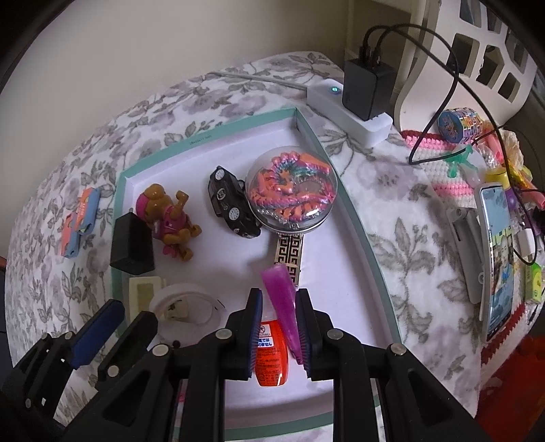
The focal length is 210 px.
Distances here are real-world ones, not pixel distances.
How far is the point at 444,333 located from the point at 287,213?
19.0 centimetres

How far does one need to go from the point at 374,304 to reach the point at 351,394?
0.411ft

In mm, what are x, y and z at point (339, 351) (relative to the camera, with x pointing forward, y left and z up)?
(66, -23, -41)

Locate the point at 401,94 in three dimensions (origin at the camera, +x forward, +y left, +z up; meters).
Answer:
(0.188, -0.164, 0.192)

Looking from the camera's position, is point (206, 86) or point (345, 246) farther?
point (206, 86)

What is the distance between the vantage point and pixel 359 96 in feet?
0.548

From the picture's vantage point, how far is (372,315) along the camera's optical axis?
0.153 metres

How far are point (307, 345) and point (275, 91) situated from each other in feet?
1.066

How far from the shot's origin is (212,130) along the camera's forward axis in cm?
20.3

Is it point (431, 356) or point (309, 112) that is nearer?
point (431, 356)

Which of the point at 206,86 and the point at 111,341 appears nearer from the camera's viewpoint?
the point at 111,341

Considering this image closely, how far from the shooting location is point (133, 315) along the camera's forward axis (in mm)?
139

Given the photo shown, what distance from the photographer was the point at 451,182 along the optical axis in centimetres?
20.5

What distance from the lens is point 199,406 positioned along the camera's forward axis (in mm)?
43

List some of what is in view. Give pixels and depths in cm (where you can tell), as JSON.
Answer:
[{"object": "black-and-gold patterned band", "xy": [291, 255]}, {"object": "printed label", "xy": [265, 342], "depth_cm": 13.5}, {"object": "white power strip", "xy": [375, 131], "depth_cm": 18.9}, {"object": "black charger", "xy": [364, 88], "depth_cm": 15.2}]

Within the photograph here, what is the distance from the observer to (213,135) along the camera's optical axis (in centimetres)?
20.8

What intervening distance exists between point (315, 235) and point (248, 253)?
61 millimetres

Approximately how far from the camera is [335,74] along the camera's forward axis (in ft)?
0.896
